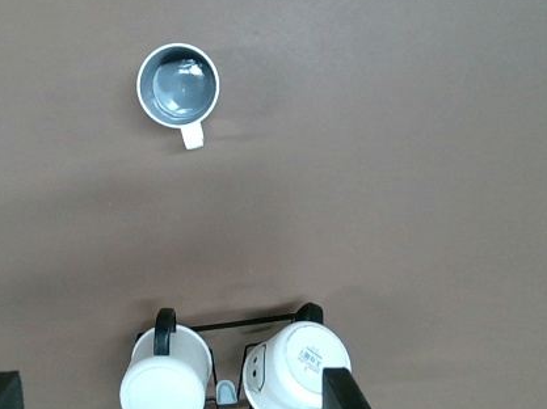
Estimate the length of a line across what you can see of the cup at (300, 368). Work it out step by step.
Actual span ≈ 11.6 cm
Edges: (251, 402), (340, 342)
Span in pixels = √((340 − 251)² + (402 − 342)²) = 107 px
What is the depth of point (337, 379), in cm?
13.8
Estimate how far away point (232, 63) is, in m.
0.588
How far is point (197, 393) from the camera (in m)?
0.502
